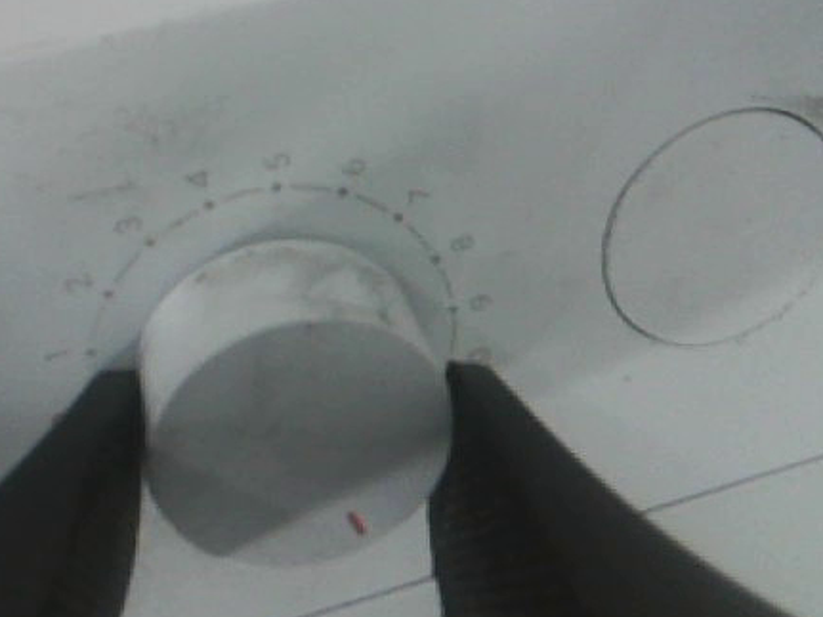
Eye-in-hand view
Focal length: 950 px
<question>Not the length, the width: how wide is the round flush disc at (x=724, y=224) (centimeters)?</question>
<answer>3.6 cm.</answer>
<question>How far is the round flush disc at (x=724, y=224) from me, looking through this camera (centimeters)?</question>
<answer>13.0 cm.</answer>
